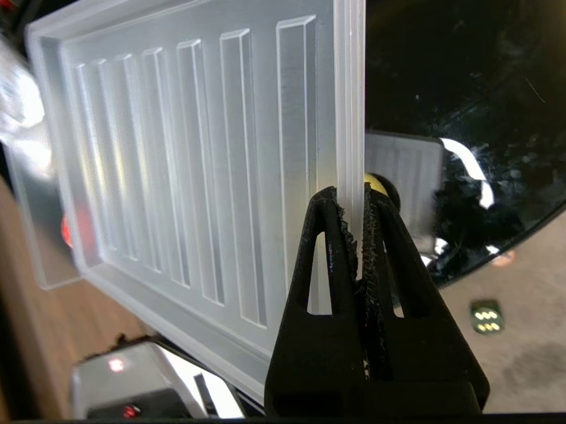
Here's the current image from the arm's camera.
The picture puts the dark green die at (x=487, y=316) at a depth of 68.8 cm.
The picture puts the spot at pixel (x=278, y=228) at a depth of 18.9 cm.
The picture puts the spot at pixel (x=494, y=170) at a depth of 30.8 cm.
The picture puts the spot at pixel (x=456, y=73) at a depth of 31.4 cm.
